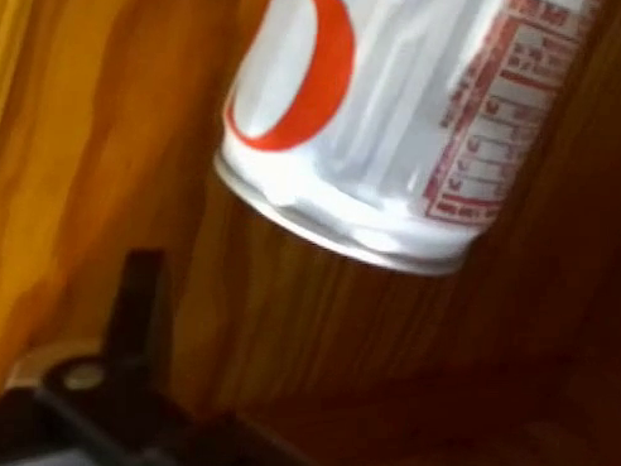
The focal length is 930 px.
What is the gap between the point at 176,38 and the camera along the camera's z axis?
0.960ft

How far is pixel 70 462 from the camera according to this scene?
0.11 m

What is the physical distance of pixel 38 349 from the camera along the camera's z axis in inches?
12.36

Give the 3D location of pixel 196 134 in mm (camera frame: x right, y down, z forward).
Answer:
(-40, -35, 322)

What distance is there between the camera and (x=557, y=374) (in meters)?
0.63

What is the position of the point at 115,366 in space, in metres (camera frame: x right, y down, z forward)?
(-0.025, 0.017, 0.119)

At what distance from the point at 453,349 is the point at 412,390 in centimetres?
3.5

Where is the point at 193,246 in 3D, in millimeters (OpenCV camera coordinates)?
(-44, 5, 346)

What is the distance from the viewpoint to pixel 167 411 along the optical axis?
0.352 ft

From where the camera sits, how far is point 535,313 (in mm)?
579

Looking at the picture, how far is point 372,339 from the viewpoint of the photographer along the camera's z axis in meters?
0.46

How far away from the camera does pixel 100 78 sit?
278mm

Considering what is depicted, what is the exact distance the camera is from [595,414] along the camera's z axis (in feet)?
2.05
